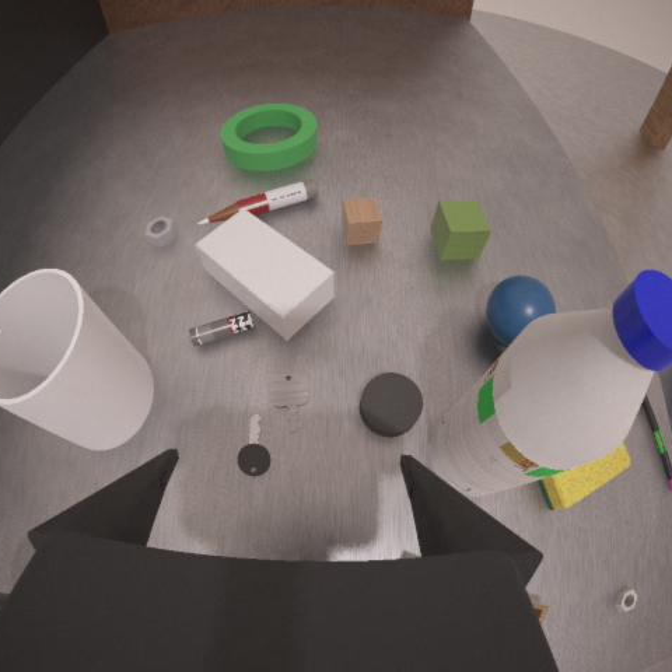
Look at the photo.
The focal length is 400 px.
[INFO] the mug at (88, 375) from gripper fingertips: 0.13 m
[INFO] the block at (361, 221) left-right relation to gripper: right
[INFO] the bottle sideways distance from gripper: right: 0.10 m
